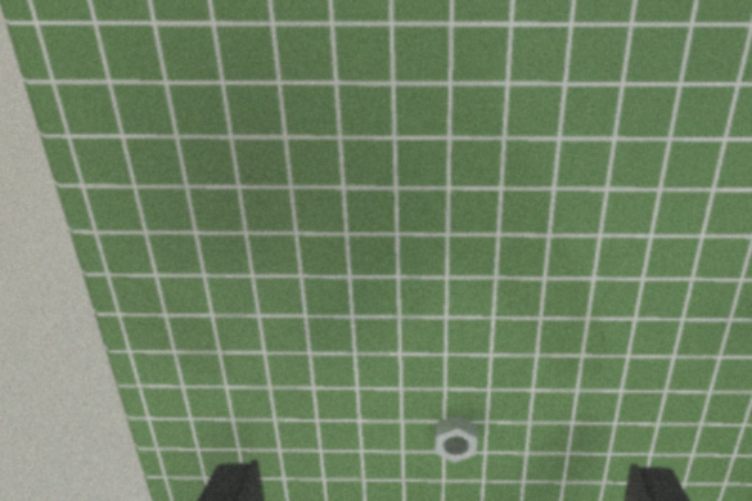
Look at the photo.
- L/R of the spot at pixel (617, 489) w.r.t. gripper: Right.
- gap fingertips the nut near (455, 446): 3.0 centimeters.
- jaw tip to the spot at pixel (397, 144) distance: 6.8 centimeters.
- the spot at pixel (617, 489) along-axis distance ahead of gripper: 2.8 centimeters.
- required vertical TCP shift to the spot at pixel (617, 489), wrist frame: 3.2 centimeters down.
